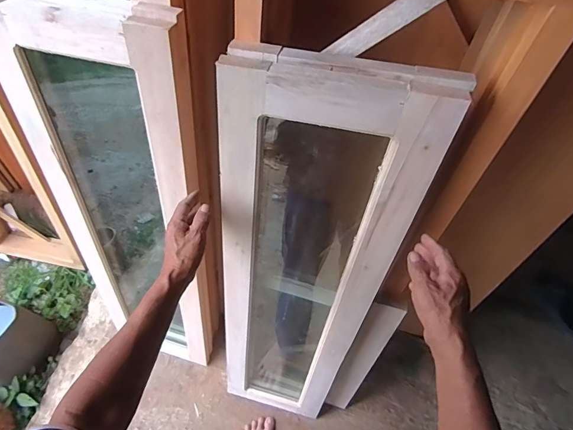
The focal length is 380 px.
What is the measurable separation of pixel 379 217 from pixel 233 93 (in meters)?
0.300

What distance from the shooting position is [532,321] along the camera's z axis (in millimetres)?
1517

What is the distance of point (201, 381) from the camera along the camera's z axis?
1.345 metres

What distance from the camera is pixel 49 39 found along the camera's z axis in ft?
1.820

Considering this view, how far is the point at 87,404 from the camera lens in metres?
0.411

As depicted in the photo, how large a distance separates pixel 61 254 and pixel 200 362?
0.809 meters

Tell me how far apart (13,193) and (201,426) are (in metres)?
1.404

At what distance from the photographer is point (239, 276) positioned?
0.814 meters

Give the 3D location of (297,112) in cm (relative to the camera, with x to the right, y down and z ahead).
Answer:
(1.2, -14.0, 51.6)

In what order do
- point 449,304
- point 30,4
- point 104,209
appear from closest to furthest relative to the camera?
point 449,304, point 30,4, point 104,209

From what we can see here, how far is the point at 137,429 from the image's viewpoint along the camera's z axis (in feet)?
4.118

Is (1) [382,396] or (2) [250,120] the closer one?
(2) [250,120]

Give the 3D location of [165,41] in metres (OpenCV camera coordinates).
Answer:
(-0.172, -0.245, 0.514)

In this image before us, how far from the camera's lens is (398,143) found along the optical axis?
1.722 ft

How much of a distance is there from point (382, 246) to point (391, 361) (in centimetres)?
90.6

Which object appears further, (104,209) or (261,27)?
(104,209)

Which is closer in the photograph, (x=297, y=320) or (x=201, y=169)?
(x=201, y=169)

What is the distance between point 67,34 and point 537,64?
25.16 inches

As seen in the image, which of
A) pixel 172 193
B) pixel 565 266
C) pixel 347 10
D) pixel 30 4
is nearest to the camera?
pixel 30 4

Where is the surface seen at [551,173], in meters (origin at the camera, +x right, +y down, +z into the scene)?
(0.526, -0.084, 0.817)

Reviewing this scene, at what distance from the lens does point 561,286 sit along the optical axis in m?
1.561

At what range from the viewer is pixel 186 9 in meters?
0.594

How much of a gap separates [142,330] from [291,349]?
0.973 m
